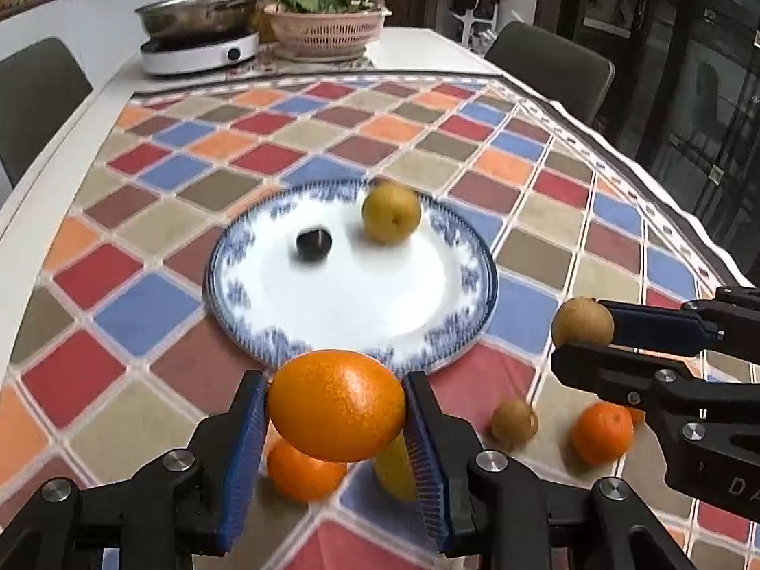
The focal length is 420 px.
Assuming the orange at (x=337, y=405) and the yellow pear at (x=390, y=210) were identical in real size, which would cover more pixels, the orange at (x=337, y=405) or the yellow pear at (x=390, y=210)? the orange
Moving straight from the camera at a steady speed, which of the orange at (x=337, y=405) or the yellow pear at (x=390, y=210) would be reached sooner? the orange
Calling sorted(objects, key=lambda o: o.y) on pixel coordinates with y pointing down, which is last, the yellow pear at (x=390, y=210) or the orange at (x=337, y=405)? the orange
